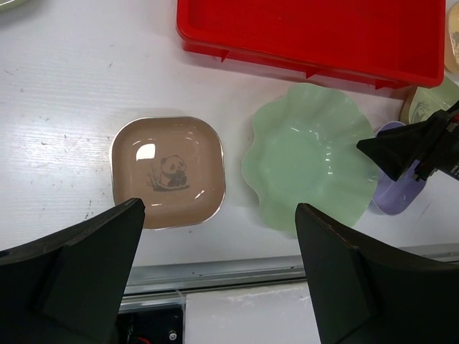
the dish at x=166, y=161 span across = 0.15 meters
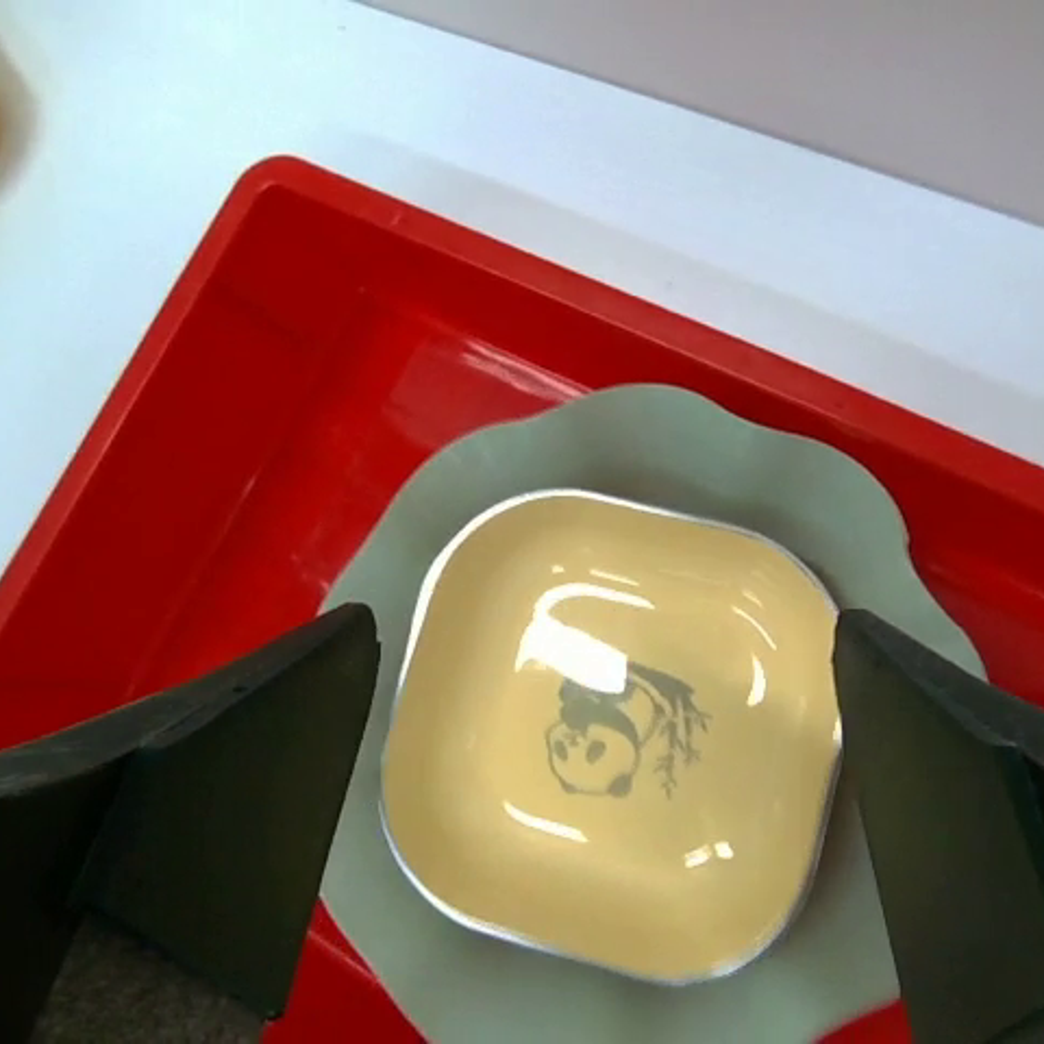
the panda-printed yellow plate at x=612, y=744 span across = 0.14 meters
